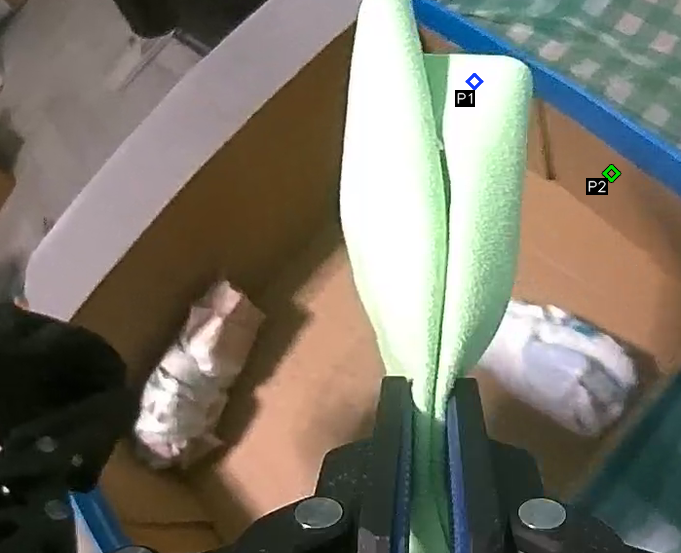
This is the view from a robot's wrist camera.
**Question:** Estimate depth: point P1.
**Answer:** 0.127 m

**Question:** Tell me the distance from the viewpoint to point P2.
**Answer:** 0.258 m

